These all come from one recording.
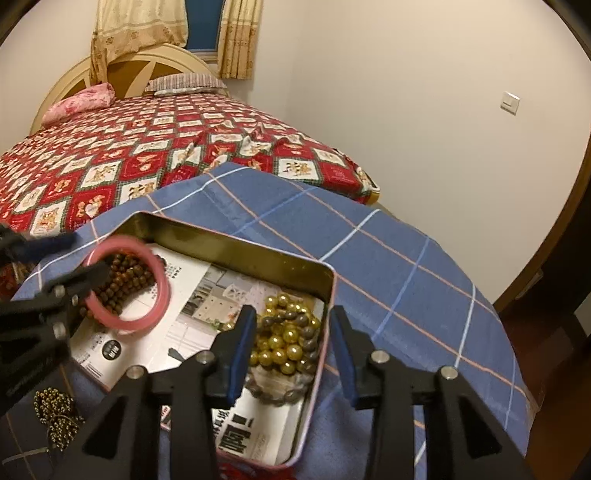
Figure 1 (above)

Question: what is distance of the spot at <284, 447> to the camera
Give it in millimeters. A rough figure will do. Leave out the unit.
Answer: 107

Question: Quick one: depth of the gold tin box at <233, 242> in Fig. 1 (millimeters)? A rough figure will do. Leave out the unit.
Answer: 196

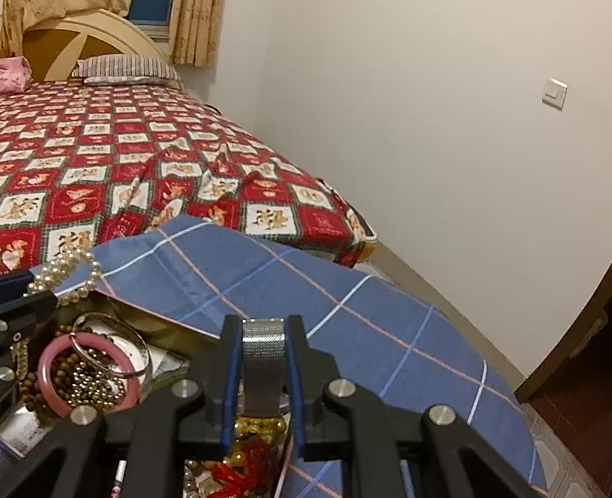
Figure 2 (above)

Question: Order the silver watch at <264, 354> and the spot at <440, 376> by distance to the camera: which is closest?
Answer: silver watch at <264, 354>

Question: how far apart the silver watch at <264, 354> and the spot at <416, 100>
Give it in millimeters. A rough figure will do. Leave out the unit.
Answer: 1494

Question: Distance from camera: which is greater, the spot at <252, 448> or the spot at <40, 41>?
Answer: spot at <40, 41>

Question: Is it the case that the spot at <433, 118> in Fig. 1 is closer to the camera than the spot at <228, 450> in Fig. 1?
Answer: no

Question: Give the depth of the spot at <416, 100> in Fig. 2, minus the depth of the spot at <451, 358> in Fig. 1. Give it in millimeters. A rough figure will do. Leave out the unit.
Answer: 1147

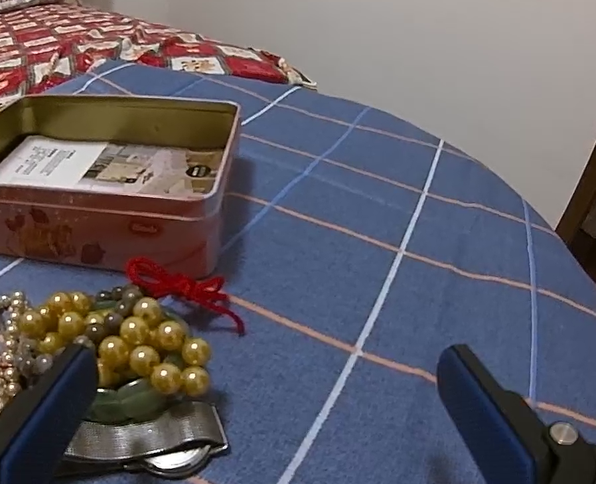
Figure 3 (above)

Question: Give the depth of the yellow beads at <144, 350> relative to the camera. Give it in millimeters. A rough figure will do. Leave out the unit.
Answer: 132

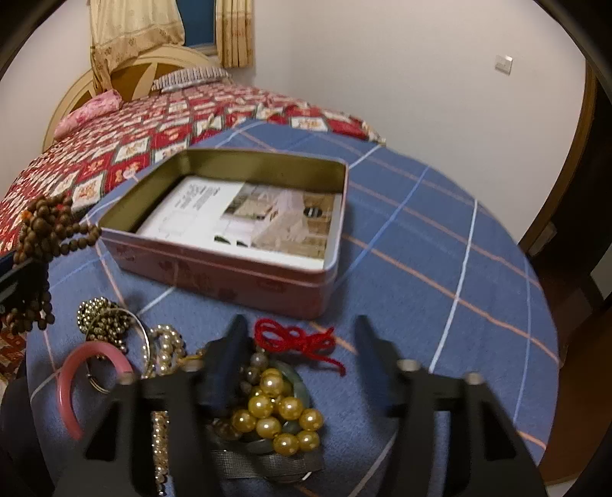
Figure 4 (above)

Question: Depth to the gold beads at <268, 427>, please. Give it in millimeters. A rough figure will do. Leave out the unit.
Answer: 81

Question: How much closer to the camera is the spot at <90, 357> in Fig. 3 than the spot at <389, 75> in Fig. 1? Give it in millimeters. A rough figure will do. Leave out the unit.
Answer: 1055

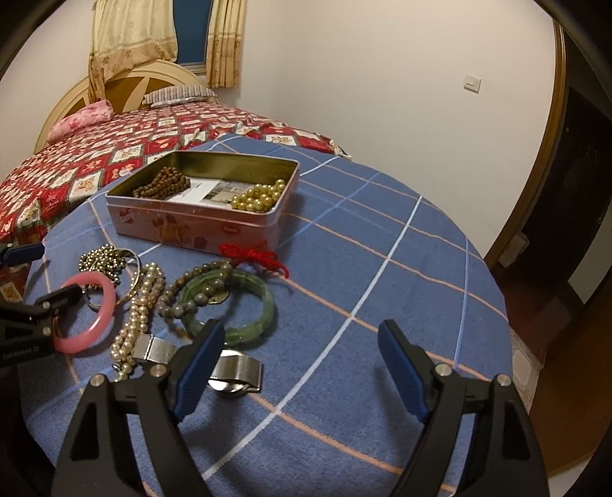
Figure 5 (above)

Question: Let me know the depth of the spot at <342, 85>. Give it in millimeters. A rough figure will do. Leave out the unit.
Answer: 1377

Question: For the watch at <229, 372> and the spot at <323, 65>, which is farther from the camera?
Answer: spot at <323, 65>

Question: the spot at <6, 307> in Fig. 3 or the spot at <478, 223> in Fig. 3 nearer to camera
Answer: spot at <6, 307> in Fig. 3

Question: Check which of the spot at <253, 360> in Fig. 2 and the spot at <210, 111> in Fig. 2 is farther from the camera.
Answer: spot at <210, 111> in Fig. 2

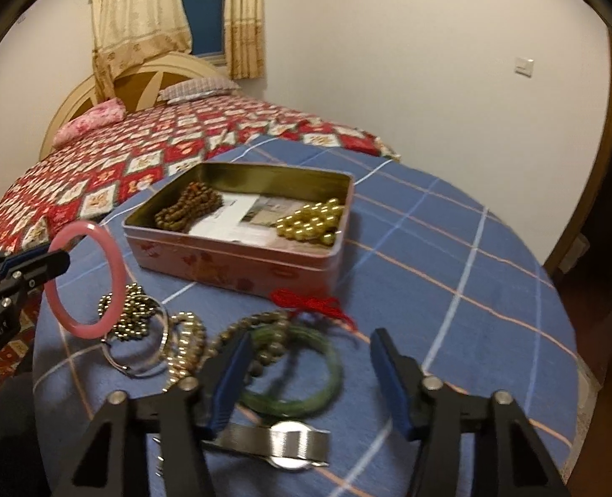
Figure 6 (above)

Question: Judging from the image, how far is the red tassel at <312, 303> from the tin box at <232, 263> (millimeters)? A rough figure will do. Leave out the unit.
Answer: 65

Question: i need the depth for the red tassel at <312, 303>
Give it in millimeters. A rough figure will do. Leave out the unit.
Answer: 167

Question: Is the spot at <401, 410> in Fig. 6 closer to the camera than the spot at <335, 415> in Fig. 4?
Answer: yes

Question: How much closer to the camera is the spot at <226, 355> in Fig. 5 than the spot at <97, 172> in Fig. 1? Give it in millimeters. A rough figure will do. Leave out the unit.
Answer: 195

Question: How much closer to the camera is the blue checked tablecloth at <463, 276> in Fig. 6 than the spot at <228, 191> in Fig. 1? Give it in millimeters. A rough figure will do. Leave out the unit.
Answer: 89

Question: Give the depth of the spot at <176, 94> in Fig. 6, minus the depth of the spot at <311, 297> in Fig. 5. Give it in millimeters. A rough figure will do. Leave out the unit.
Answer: 1297

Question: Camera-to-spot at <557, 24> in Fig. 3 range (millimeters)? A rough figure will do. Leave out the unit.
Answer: 903

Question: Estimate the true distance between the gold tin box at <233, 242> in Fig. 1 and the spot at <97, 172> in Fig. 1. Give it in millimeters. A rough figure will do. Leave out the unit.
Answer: 375

